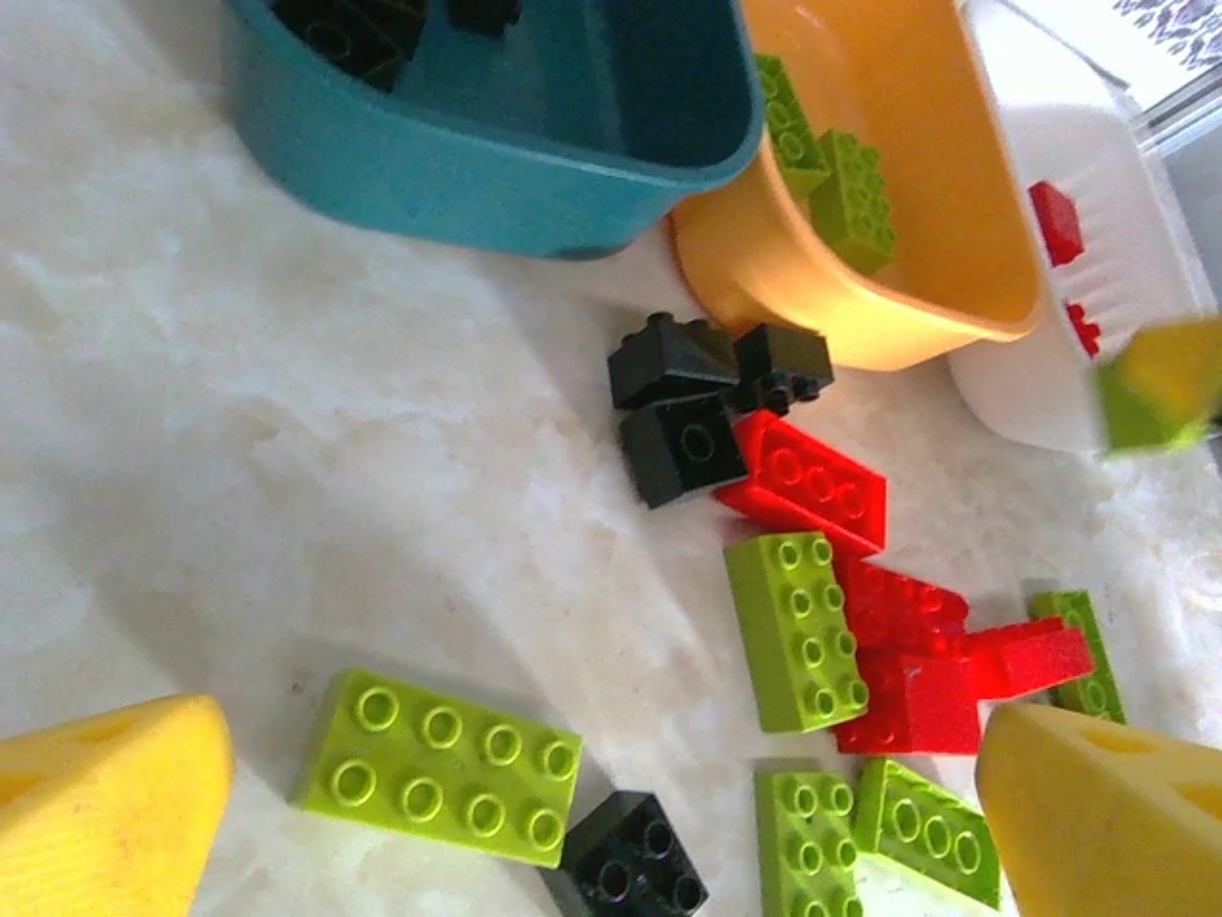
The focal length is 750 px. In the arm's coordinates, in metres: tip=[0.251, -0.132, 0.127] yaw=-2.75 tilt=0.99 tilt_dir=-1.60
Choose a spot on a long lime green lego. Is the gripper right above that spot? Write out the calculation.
Long lime green lego: pixel (405, 759)
Where the gripper would land: (377, 760)
Error right in the image ≈ 0.007 m
Error up in the image ≈ 0.000 m
Image right, in the arm's axes = (cos(yaw), sin(yaw)) = (cos(-2.75), sin(-2.75)) = (-0.924, -0.382)
Image up, in the arm's axes = (-sin(yaw), cos(yaw)) = (0.382, -0.924)
Move = error right × image right + error up × image up = 0.007 × (-0.924, -0.382) + 0.000 × (0.382, -0.924) = (-0.006, -0.003) m
New position = tip + move = (0.251, -0.132) + (-0.006, -0.003) = (0.245, -0.135) m
Distance to move = √((-0.006)² + (-0.003)²) = 0.007 m
Lined up (within 0.02 m)? 0.007 < 0.02, so yes
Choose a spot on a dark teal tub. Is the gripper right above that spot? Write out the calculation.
Dark teal tub: pixel (455, 148)
Where the gripper would land: (377, 760)
Error right in the image ≈ -0.011 m (measured parallel to the ground, though from here the point appears right of the landing spot)
Error up in the image ≈ 0.138 m
Image right, in the arm's axes = (cos(yaw), sin(yaw)) = (cos(-2.75), sin(-2.75)) = (-0.924, -0.382)
Image up, in the arm's axes = (-sin(yaw), cos(yaw)) = (0.382, -0.924)
Move = error right × image right + error up × image up = -0.011 × (-0.924, -0.382) + 0.138 × (0.382, -0.924) = (0.063, -0.123) m
New position = tip + move = (0.251, -0.132) + (0.063, -0.123) = (0.314, -0.255) m
Distance to move = √(0.063² + (-0.123)²) = 0.138 m
Lined up (within 0.02 m)? 0.138 ≥ 0.02, so no
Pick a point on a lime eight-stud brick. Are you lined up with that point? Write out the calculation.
Lime eight-stud brick: pixel (808, 851)
Where the gripper would land: (377, 760)
Error right in the image ≈ 0.139 m
Error up in the image ≈ -0.023 m
Image right, in the arm's axes = (cos(yaw), sin(yaw)) = (cos(-2.75), sin(-2.75)) = (-0.924, -0.382)
Image up, in the arm's axes = (-sin(yaw), cos(yaw)) = (0.382, -0.924)
Move = error right × image right + error up × image up = 0.139 × (-0.924, -0.382) + (-0.023) × (0.382, -0.924) = (-0.137, -0.032) m
New position = tip + move = (0.251, -0.132) + (-0.137, -0.032) = (0.114, -0.164) m
Distance to move = √((-0.137)² + (-0.032)²) = 0.141 m
Lined up (within 0.02 m)? 0.141 ≥ 0.02, so no
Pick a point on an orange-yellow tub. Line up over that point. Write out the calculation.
Orange-yellow tub: pixel (884, 71)
Where the gripper would land: (377, 760)
Error right in the image ≈ 0.219 m
Error up in the image ≈ 0.342 m
Image right, in the arm's axes = (cos(yaw), sin(yaw)) = (cos(-2.75), sin(-2.75)) = (-0.924, -0.382)
Image up, in the arm's axes = (-sin(yaw), cos(yaw)) = (0.382, -0.924)
Move = error right × image right + error up × image up = 0.219 × (-0.924, -0.382) + 0.342 × (0.382, -0.924) = (-0.072, -0.400) m
New position = tip + move = (0.251, -0.132) + (-0.072, -0.400) = (0.179, -0.532) m
Distance to move = √((-0.072)² + (-0.400)²) = 0.406 m
Lined up to begin with (within 0.02 m)? 0.406 ≥ 0.02, so no
